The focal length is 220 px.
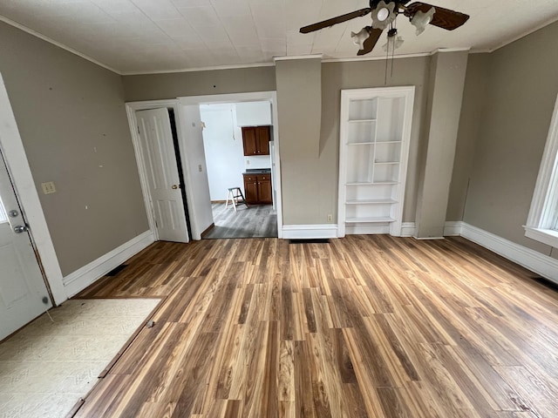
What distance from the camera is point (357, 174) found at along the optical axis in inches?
144

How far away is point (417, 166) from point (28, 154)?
462 cm

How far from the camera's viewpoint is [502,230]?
9.40 feet

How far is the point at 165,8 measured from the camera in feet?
6.01

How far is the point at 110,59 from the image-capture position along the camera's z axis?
9.15 feet

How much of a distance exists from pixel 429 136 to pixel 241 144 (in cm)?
471

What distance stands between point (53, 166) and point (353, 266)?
349cm

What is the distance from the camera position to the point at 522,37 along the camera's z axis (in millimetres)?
2541

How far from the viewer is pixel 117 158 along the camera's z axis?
10.3ft

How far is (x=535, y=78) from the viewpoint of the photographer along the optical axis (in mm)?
2430

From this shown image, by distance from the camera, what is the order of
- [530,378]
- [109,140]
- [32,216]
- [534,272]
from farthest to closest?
[109,140], [534,272], [32,216], [530,378]

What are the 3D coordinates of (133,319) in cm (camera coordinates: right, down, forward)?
(-134, 102, 205)

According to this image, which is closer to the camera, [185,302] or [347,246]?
[185,302]

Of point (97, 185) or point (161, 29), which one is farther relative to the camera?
point (97, 185)

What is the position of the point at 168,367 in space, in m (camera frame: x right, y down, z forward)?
(-0.77, 1.12, 1.55)

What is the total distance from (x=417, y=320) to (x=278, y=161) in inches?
100

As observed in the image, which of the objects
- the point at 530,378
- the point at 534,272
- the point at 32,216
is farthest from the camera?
the point at 534,272

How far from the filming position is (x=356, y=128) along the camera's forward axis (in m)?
3.49

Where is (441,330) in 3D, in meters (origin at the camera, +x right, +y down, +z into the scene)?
(1.30, 0.97, 1.77)

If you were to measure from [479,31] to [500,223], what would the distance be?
2.29 metres

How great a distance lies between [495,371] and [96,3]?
3892 mm

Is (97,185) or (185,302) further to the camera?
(97,185)

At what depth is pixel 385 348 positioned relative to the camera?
1631 mm
